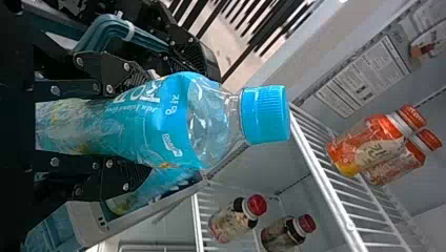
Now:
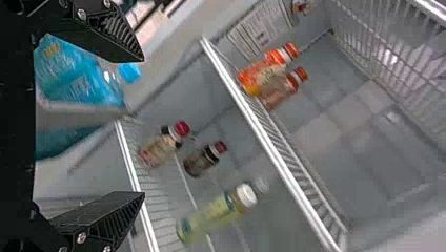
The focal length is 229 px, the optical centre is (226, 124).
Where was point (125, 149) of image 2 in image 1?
[197, 219]
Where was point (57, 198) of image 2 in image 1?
[145, 242]
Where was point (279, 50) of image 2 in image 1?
[390, 117]
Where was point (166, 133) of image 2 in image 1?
[239, 211]
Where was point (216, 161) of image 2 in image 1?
[300, 240]
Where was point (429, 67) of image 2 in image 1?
out of view
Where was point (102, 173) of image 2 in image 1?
[183, 225]
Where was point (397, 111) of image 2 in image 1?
out of view
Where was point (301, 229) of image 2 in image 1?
out of view
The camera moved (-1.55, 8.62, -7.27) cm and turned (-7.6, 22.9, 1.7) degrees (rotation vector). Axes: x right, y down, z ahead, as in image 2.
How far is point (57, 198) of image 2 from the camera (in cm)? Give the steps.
In image 1: (145, 242)
Lens distortion: small
With the camera's turn undone = (145, 242) rotated by (7.6, -22.9, -1.7) degrees = (33, 234)
Disparity in y = 234 - 198 = 36 px
Pixels from centre = 234 - 124 = 110 px
Depth = (focal length * move down - pixels from centre * move ahead) / disparity = (229 * 8.62 - 110 * (-7.27)) / 36 = (1973.98 - (-799.7)) / 36 = 2773.68 / 36 = 77.0 cm
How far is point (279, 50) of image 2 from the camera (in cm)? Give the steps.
In image 1: (390, 117)
Lens distortion: small
With the camera's turn undone = (390, 117) rotated by (7.6, -22.9, -1.7) degrees = (278, 87)
Disparity in y = 87 - 50 = 37 px
Pixels from centre = 87 - 124 = -37 px
Depth = (focal length * move down - pixels from centre * move ahead) / disparity = (229 * 8.62 - (-37) * (-7.27)) / 37 = (1973.98 - 268.99) / 37 = 1704.99 / 37 = 46.1 cm
